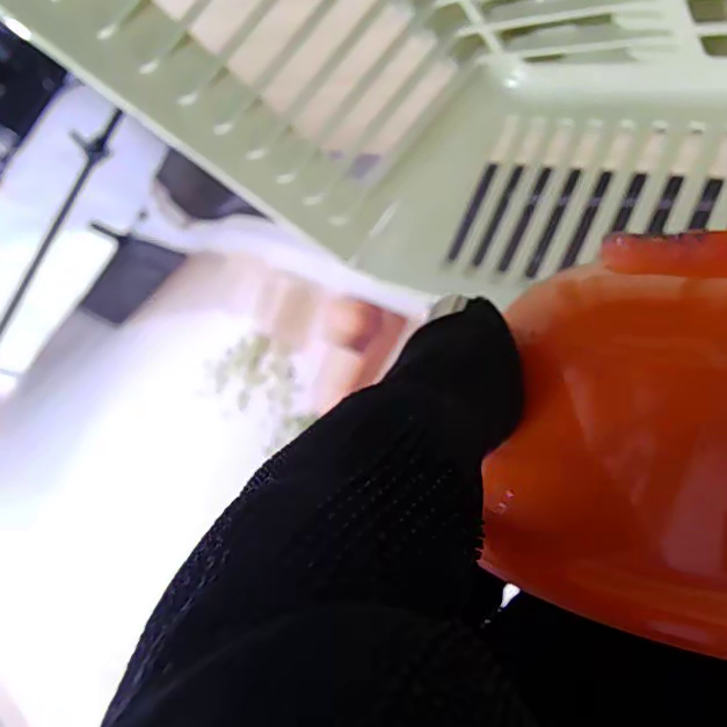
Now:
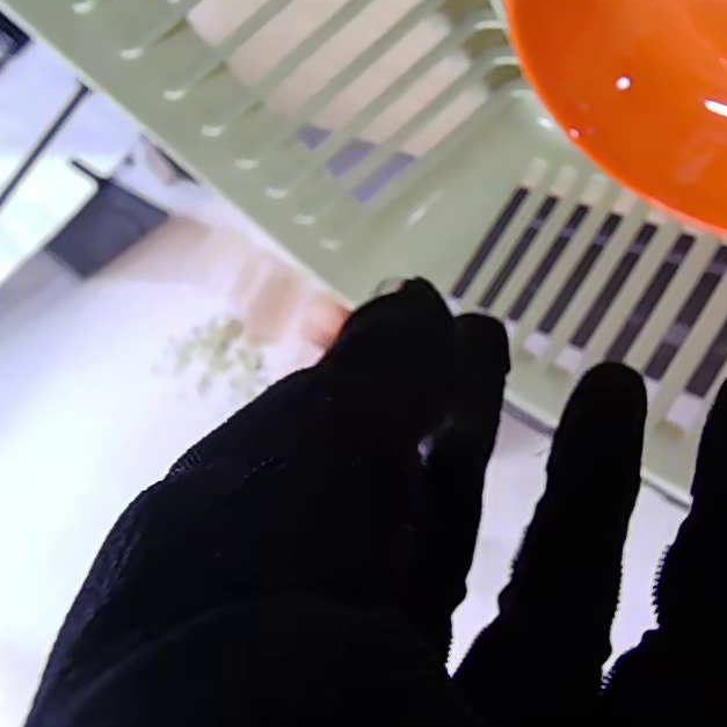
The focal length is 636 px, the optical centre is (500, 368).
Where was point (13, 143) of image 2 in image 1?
[30, 226]
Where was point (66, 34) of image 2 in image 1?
[97, 60]
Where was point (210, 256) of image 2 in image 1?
[230, 282]
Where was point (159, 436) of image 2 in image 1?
[211, 455]
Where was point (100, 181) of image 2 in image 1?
[119, 238]
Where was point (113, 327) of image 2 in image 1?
[151, 363]
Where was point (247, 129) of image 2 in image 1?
[252, 123]
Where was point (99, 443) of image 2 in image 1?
[154, 469]
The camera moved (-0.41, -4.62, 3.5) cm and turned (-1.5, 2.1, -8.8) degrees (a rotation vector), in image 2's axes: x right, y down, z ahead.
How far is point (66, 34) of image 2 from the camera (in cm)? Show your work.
Match in image 1: (97, 60)
Lens distortion: small
Corrected for the turn = (97, 60) rotated by (1.5, -2.1, 8.8) degrees = (113, -31)
Disparity in y = -31 - 34 = -65 px
Pixels from centre = -31 - 368 = -399 px
Depth = (focal length * move down - pixels from centre * move ahead) / disparity = (636 * (-4.62) - (-399) * 3.5) / (-65) = (-2938.32 - (-1396.5)) / (-65) = -1541.82 / (-65) = 23.7 cm
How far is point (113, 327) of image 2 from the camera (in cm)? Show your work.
Match in image 1: (151, 363)
Lens distortion: small
Corrected for the turn = (151, 363) rotated by (1.5, -2.1, 8.8) degrees = (126, 290)
Disparity in y = 290 - 327 = -37 px
Pixels from centre = 290 - 368 = -78 px
Depth = (focal length * move down - pixels from centre * move ahead) / disparity = (636 * (-4.62) - (-78) * 3.5) / (-37) = (-2938.32 - (-273)) / (-37) = -2665.32 / (-37) = 72.0 cm
